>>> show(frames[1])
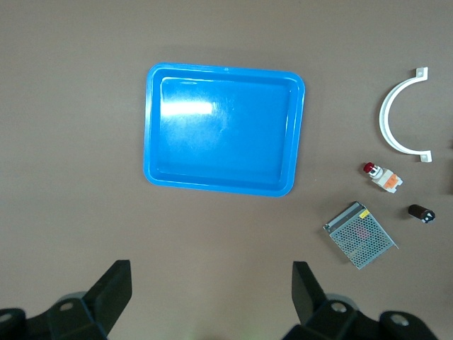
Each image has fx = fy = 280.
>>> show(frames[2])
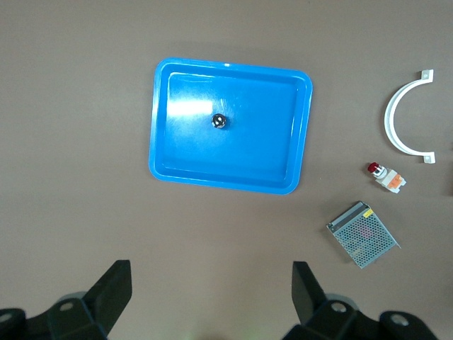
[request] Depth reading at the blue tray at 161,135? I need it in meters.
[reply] Close to 0.615 m.
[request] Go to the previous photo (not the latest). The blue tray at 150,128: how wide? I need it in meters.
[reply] Probably around 0.333 m.
